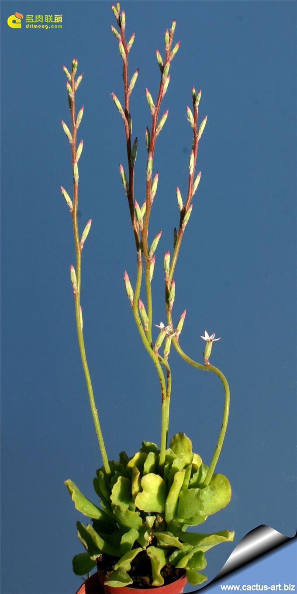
> How far into the scene is the rosette of leaves seen at [151, 512], counting from the camera? Reply in plain English.
The distance from the camera to the rosette of leaves seen at [151, 512] comes out to 57.5 centimeters.
> How far does the camera sit from the curved flower stem seen at [78, 288]? Reply in plain English.
In camera coordinates, the curved flower stem seen at [78, 288] has a depth of 54.3 centimeters.
> Taking depth into account, what's the distance between the spot at pixel [124, 508] and the rosette of leaves seen at [151, 512]? Reply in plain English.
From the spot at pixel [124, 508] to the rosette of leaves seen at [151, 512] it is 3.8 centimeters.
> Estimate depth: the green fleshy leaf seen at [173, 495]. Reply in plain English.
The camera is separated from the green fleshy leaf seen at [173, 495] by 53.6 centimeters.
> the depth at the spot at pixel [163, 493]? Reply in plain English.
Measured from the camera, the spot at pixel [163, 493] is 54.4 centimeters away.
> Camera distance of the spot at pixel [158, 481]? Reply in plain English.
The camera sees the spot at pixel [158, 481] at a depth of 54.1 centimeters.
> Tell me the distance between the camera and the spot at pixel [124, 508]. Reply in plain English.
The depth of the spot at pixel [124, 508] is 54.2 centimeters.
